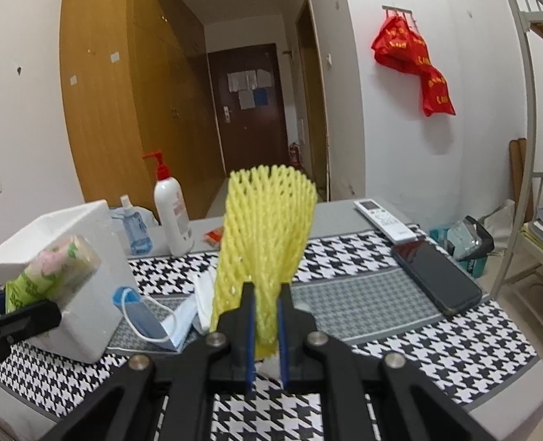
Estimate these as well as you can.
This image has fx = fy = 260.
deeper of the phone at 436,276 and the remote at 385,221: the remote
